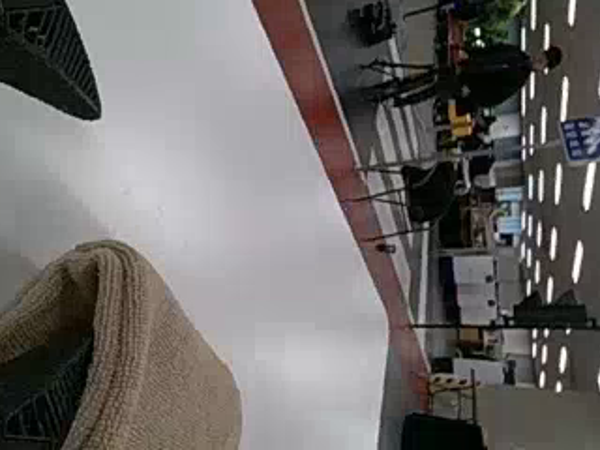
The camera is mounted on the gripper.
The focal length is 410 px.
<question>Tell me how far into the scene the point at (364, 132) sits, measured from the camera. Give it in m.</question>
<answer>It's 3.860m away.</answer>
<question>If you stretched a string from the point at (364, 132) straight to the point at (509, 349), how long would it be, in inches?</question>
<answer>Close to 174.0in.</answer>
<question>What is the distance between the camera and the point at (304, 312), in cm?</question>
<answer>49.5cm, roughly.</answer>
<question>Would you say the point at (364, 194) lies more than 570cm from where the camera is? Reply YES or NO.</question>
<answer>NO</answer>
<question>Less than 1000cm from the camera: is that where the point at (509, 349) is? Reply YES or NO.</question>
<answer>YES</answer>
